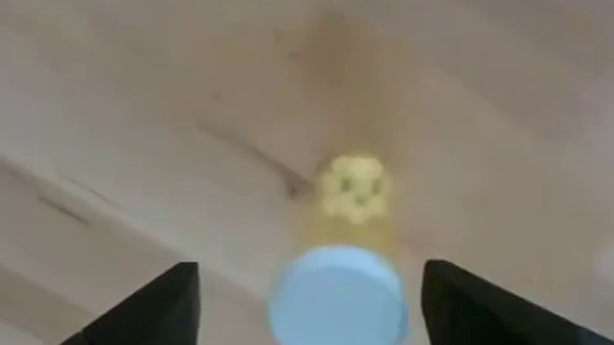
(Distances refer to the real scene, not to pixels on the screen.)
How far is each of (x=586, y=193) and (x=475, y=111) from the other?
36 mm

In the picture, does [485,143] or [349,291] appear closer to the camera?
[349,291]

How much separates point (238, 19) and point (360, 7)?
31mm

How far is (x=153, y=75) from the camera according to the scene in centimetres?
14.7

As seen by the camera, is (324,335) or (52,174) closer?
(324,335)

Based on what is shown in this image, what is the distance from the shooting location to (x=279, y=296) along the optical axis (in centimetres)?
9.2

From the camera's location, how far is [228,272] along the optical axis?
0.559 ft

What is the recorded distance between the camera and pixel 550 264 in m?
0.153

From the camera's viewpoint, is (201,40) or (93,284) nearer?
(201,40)

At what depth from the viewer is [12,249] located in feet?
0.593

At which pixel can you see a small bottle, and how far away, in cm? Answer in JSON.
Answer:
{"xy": [337, 307], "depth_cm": 9.1}

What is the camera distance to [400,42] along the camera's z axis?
13.4 centimetres

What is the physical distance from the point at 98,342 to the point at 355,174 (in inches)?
3.50

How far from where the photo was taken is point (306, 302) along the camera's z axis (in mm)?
91

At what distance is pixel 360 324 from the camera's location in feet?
0.303

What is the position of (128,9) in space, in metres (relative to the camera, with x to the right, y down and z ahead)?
(-0.047, -0.043, 0.140)

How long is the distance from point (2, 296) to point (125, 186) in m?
0.076

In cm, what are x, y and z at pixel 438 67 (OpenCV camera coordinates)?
(3.2, -2.6, 13.5)
